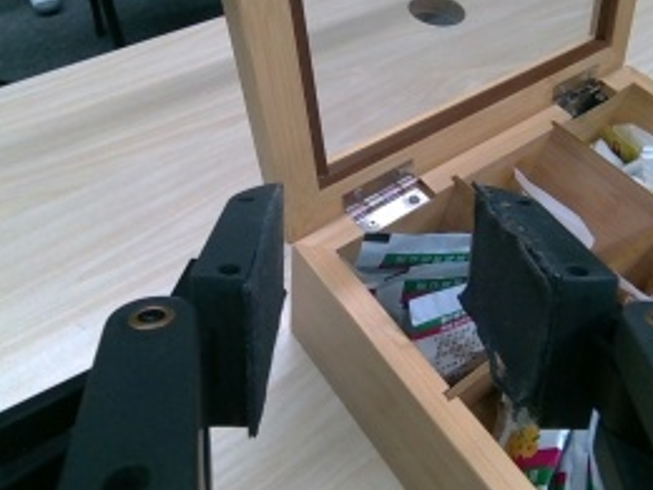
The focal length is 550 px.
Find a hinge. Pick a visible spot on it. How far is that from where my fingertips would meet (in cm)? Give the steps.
Where the fingertips would meet: pixel (380, 239), depth ≈ 11.4 cm
Hinge: pixel (390, 197), depth ≈ 23.3 cm
Forward = object depth - fingertip depth = 23.3 - 11.4 = 11.9 cm
Right of the fingertips ≈ 1.4 cm
Down from the fingertips ≈ -1.0 cm
Straight-line distance = √(forward² + right² + down²) = √(11.9² + 1.4² + (-1.0)²) = 12.0 cm
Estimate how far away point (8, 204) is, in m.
0.308
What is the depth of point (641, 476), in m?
0.066
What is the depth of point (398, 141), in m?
0.232
